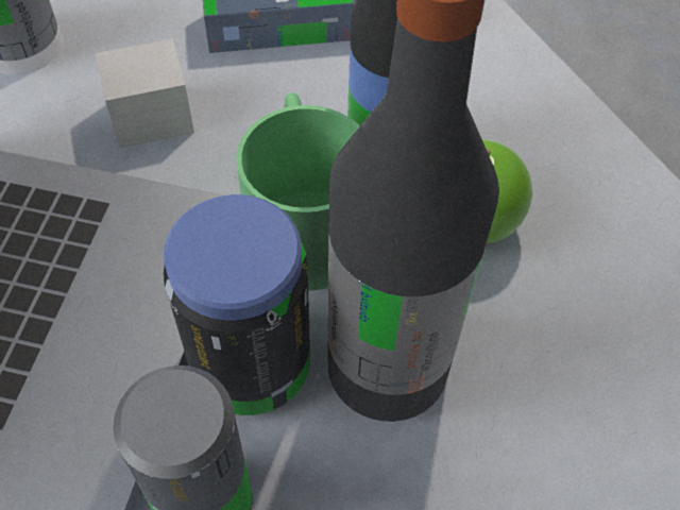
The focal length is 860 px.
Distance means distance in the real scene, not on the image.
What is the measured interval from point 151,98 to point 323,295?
7.30 inches

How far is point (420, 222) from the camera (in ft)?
1.165

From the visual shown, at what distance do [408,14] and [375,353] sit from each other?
20.5 cm

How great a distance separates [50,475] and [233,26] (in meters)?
0.361

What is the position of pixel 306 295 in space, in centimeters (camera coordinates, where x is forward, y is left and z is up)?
(45.4, 1.8, -2.2)

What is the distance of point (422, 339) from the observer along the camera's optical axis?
0.432 m

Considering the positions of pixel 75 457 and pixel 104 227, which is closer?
pixel 75 457

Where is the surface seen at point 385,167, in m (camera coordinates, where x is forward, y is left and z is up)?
(0.347, -0.018, 0.035)

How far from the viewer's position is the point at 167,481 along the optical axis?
1.214ft

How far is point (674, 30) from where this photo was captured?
1.797 meters

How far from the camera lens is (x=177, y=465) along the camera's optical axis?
36.6 cm

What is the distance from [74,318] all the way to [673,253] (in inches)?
15.77

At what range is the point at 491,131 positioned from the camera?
0.647m

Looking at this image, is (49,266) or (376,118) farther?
(49,266)

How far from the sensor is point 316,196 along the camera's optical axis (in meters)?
0.606

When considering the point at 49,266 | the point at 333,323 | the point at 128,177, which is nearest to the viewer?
the point at 333,323

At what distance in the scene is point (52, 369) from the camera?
0.522 meters
